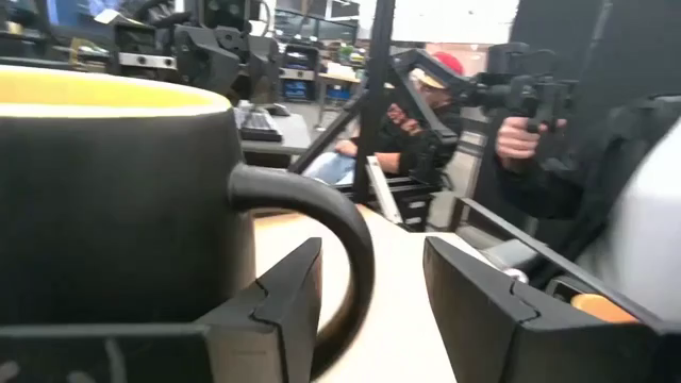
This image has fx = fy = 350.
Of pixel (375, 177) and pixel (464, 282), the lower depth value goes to pixel (464, 282).
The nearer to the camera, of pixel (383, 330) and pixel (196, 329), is pixel (196, 329).
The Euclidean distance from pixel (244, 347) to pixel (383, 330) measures 38.2 centimeters.
